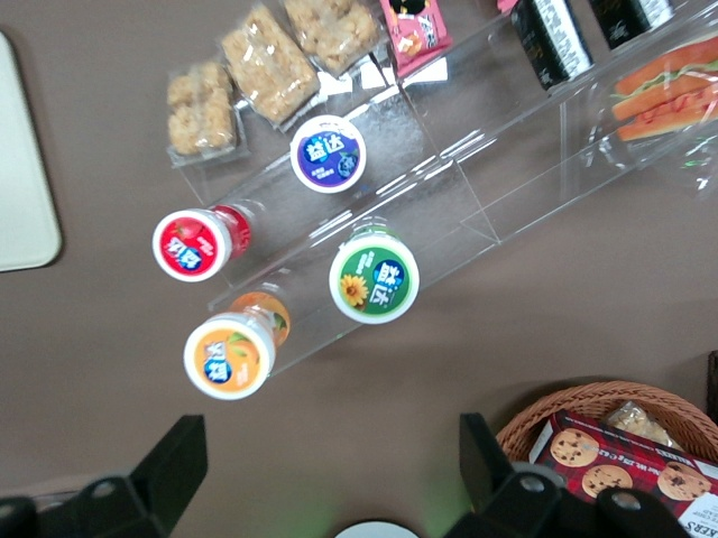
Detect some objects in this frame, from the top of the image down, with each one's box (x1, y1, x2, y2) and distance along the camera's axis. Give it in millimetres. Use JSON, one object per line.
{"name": "pink snack packet", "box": [380, 0, 452, 78], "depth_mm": 391}
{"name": "packaged sandwich", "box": [284, 0, 381, 77], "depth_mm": 406}
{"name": "black snack package", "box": [510, 0, 592, 90], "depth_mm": 316}
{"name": "clear plastic tray", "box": [187, 2, 718, 374], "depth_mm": 329}
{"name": "packaged sandwich", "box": [221, 4, 320, 127], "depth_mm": 425}
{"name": "white tablet", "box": [0, 33, 62, 271], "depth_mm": 498}
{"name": "packaged sandwich", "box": [611, 35, 718, 141], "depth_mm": 273}
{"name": "packaged sandwich", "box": [167, 61, 242, 166], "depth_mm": 420}
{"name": "red lid gum bottle", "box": [153, 205, 252, 282], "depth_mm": 324}
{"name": "green lid gum bottle", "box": [329, 217, 420, 324], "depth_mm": 262}
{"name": "orange lid gum bottle", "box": [184, 291, 291, 400], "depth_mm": 272}
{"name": "brown wicker basket", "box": [497, 381, 718, 462], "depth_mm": 477}
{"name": "wrapped rice crispy snack", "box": [605, 401, 682, 449], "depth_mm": 475}
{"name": "red cookie box", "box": [530, 411, 718, 538], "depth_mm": 439}

